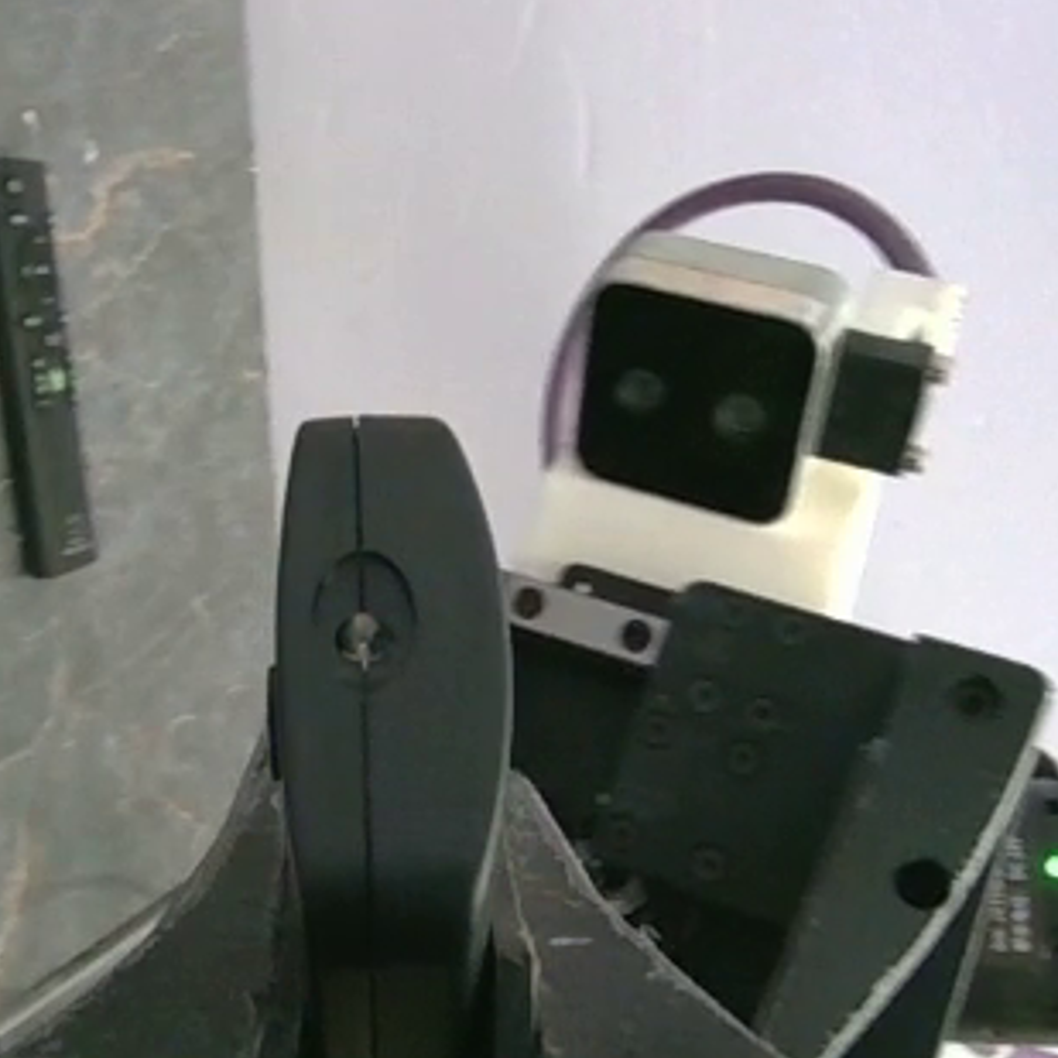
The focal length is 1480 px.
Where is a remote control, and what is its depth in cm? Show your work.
Location: (1, 179)
Edge pixels: (4, 159), (62, 573)
Apparent size = sqrt((62 - 4)**2 + (573 - 159)**2) = 418 px
Real size ~ 15.1 cm
Distance from the camera = focal length * real size / apparent size = 1480 * 15.1 / 418 = 53.5 cm
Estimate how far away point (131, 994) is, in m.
0.091
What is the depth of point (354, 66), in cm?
81.4
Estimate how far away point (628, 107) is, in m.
0.778
